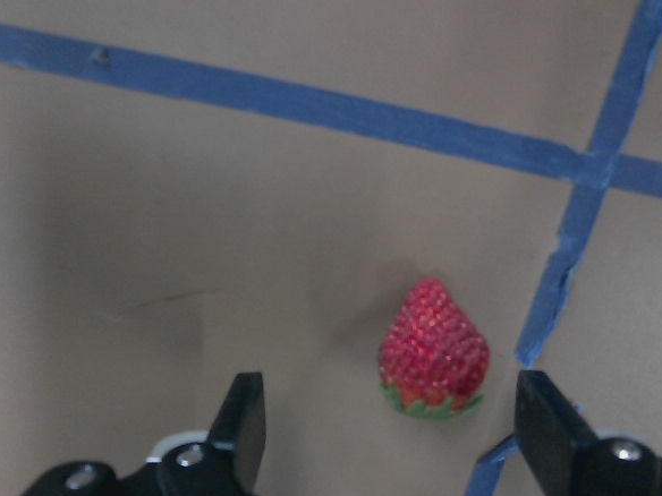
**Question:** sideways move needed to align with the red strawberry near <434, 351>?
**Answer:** Right: 1.0 centimeters

